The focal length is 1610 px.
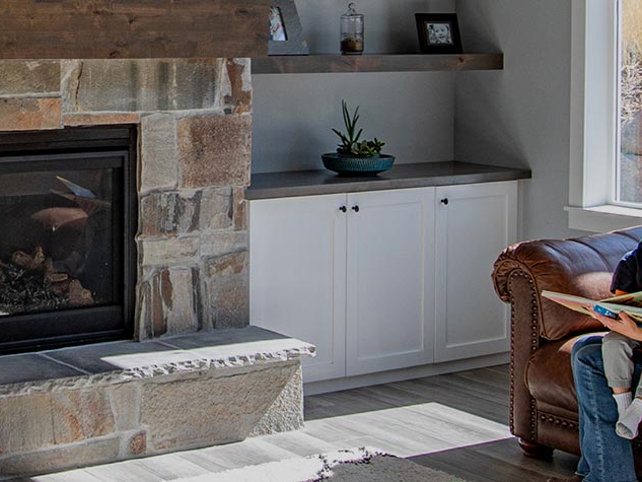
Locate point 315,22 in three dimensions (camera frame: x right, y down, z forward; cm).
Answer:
(-2, -80, 601)

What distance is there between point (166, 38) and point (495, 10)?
5.83ft

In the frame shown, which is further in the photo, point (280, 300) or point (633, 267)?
point (280, 300)

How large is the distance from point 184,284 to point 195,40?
2.57 feet

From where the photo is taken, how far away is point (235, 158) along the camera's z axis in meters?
5.22

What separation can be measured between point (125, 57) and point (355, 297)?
4.66ft

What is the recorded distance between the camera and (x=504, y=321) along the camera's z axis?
6.28 meters

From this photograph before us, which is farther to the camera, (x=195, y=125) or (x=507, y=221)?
(x=507, y=221)

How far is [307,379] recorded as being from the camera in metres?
5.67

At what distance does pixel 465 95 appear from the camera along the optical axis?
647cm

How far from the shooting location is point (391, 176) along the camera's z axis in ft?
19.2

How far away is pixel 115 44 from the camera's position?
475 centimetres

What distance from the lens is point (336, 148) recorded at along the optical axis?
615 cm

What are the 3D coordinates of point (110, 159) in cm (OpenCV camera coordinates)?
(-65, -25, 496)

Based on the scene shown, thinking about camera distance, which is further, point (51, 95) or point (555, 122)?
point (555, 122)

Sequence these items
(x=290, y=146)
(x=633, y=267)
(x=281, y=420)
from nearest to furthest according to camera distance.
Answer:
1. (x=633, y=267)
2. (x=281, y=420)
3. (x=290, y=146)

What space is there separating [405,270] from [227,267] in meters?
0.86

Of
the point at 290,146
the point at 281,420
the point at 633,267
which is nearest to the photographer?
the point at 633,267

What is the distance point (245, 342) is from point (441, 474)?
0.80 metres

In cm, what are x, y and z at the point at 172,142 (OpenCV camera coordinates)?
(-46, -31, 504)

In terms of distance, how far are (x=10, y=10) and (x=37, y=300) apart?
942 mm

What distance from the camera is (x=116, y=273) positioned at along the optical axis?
509cm

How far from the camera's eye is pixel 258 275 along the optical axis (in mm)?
5472
